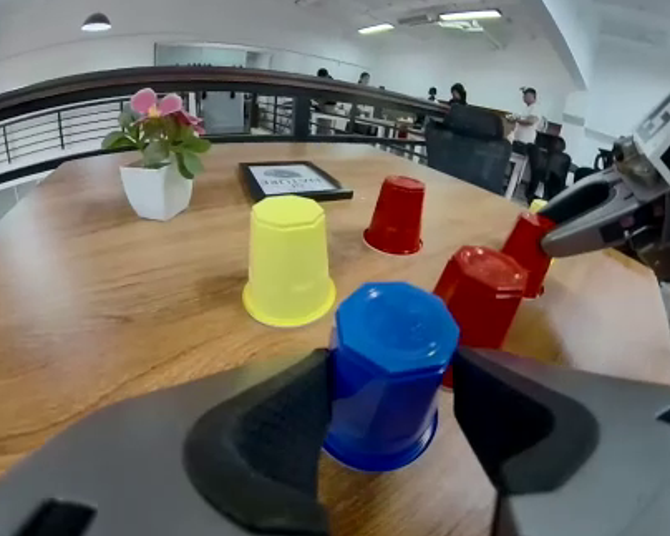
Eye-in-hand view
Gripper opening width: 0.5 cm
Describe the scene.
A gripper is closing around a blue cup on a wooden table, with red and yellow cups nearby and another gripper at the right. A potted flower and a black frame sit further back on the table. Behind it are a railing, office chairs and several people in a bright white room.
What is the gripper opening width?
The gripper opening width is 0.5 cm.
The point at x=289, y=259 — depth? Answer in m. Answer in JSON.
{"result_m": 0.162}
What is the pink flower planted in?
The pink flower is in a white pot.
Given pixel x=262, y=30 and the blue cup at x=392, y=365, return the one farther from the camera. Answer in JSON.
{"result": "pixel x=262, y=30"}
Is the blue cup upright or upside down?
The blue cup is upside down.
Estimate how far from the lens the red cup at x=483, y=294 is. Answer in m. Answer in JSON.
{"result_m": 0.105}
